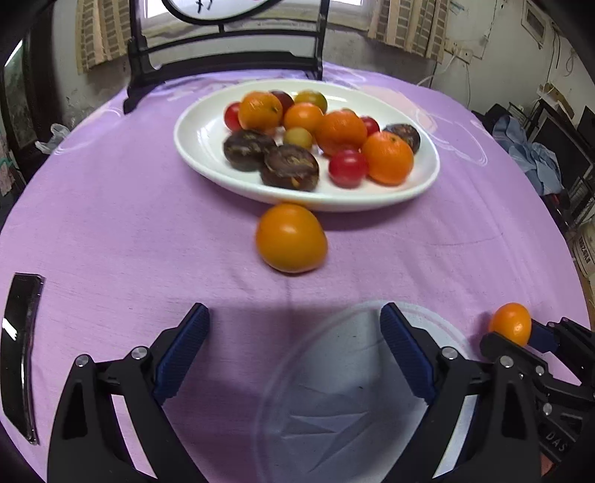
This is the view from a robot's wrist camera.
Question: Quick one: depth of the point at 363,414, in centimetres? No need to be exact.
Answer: The depth is 9 centimetres.

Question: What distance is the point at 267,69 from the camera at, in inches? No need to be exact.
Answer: 13 inches from the camera.

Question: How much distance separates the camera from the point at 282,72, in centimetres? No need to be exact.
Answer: The depth is 35 centimetres.

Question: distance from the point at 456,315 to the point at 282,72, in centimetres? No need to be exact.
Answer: Just about 46 centimetres.

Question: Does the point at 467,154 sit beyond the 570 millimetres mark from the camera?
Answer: Nope.

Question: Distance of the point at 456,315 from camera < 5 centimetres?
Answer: Nope.

